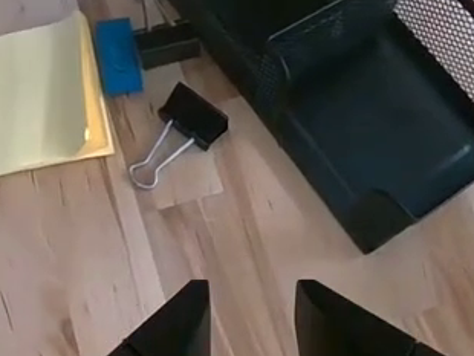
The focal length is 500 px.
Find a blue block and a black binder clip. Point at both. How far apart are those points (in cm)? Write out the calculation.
Blue block: pixel (118, 55), depth ≈ 26.5 cm
Black binder clip: pixel (179, 130), depth ≈ 25.6 cm
Gap across the image ≈ 5.3 cm
Depth gap = 26.5 − 25.6 = 0.9 cm
Straight-line distance = √(gap across the image² + depth gap²) = √(5.3² + 0.9²) = 5.4 cm
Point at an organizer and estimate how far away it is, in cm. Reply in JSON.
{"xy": [386, 106], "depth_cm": 27.0}
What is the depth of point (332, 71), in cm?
27.3
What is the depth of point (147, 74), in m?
0.269
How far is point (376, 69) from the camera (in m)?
0.276
